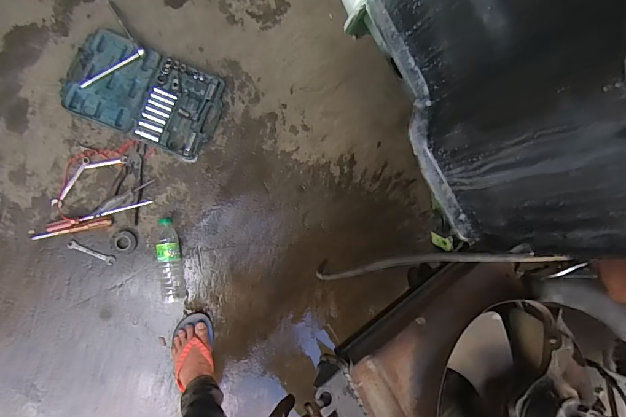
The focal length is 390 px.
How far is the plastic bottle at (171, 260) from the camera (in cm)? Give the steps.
Edges: (163, 217), (175, 302)
Physical span parallel to the image plane ≈ 22.9 cm
Apparent span = √((175 - 163)² + (302 - 217)²) = 86 px
Depth = focal length × physical span / apparent span = 390 × 22.9 / 86 = 103.8 cm
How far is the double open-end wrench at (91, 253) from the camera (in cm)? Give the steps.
Edges: (67, 242), (115, 262)
Physical span parallel to the image plane ≈ 13.7 cm
Apparent span = √((115 - 67)² + (262 - 242)²) = 52 px
Depth = focal length × physical span / apparent span = 390 × 13.7 / 52 = 102.8 cm
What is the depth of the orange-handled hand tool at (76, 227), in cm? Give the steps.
Edges: (30, 238), (112, 220)
Physical span parallel to the image plane ≈ 22.1 cm
Apparent span = √((112 - 30)² + (238 - 220)²) = 84 px
Depth = focal length × physical span / apparent span = 390 × 22.1 / 84 = 102.6 cm
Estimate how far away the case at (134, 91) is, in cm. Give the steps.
Edges: (71, 62), (216, 126)
Physical span parallel to the image plane ≈ 42.9 cm
Apparent span = √((216 - 71)² + (126 - 62)²) = 158 px
Depth = focal length × physical span / apparent span = 390 × 42.9 / 158 = 105.9 cm
